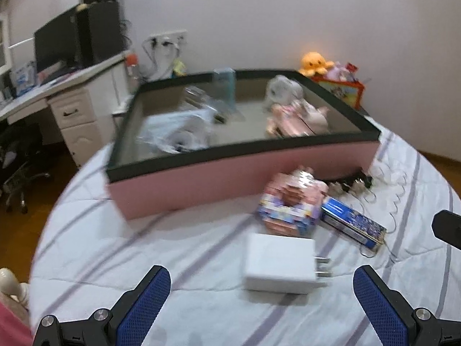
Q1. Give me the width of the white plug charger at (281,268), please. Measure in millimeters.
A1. 42 millimeters, roughly.

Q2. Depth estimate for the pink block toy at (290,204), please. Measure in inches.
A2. Its depth is about 7.3 inches.

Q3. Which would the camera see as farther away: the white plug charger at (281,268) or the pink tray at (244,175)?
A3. The pink tray sits farther back.

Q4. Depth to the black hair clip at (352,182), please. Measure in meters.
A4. I'd estimate 0.225 meters.

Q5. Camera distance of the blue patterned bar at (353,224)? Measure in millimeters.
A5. The blue patterned bar at (353,224) sits about 183 millimeters away.

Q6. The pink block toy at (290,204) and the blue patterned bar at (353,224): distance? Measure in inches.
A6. 2.3 inches

